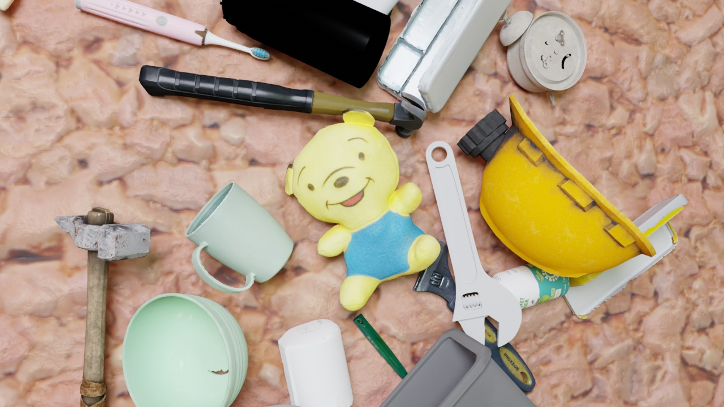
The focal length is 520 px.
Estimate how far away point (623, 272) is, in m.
0.713
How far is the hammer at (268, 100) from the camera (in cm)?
61.3
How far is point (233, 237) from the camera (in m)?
0.552
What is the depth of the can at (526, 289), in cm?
70.2
